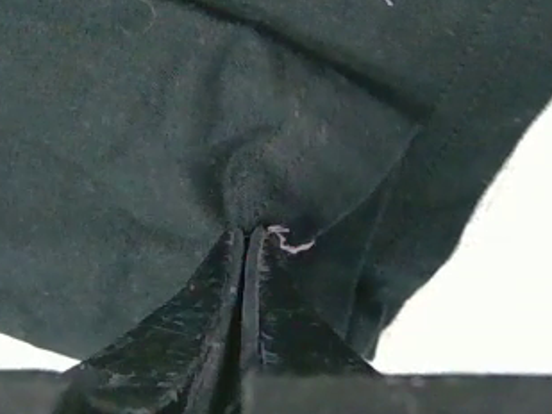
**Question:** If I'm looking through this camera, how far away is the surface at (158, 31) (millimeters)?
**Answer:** approximately 139 mm

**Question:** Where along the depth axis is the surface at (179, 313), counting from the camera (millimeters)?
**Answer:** approximately 100 mm

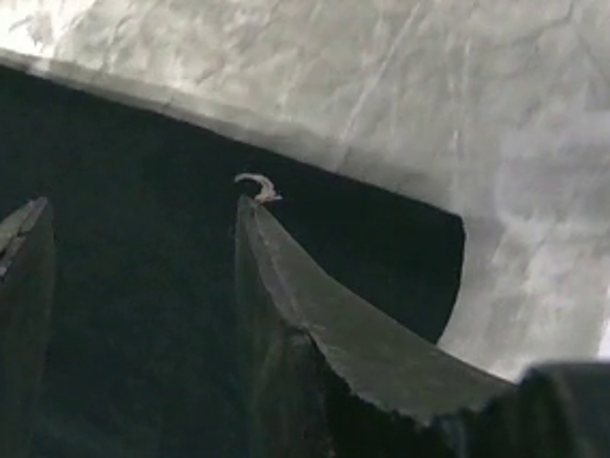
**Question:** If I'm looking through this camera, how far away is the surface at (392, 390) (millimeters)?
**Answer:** approximately 75 mm

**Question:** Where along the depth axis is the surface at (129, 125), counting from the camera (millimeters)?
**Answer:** approximately 187 mm

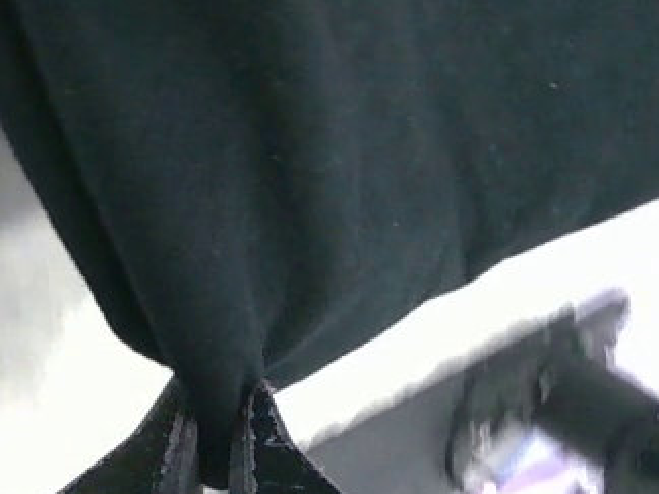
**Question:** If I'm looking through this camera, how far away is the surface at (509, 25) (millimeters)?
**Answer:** approximately 215 mm

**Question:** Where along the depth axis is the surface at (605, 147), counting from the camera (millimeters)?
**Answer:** approximately 229 mm

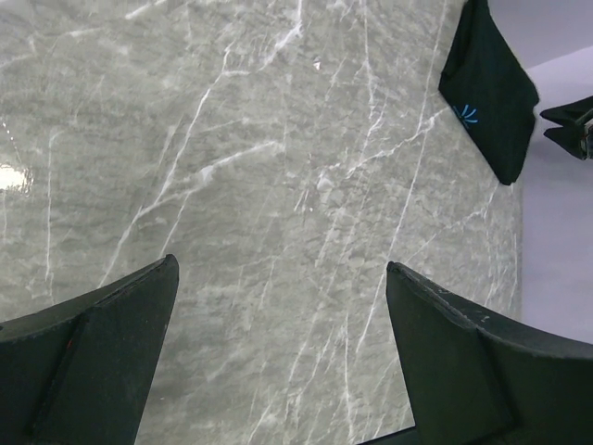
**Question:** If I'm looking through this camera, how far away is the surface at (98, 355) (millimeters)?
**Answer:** approximately 91 mm

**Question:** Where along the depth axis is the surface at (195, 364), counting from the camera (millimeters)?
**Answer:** approximately 295 mm

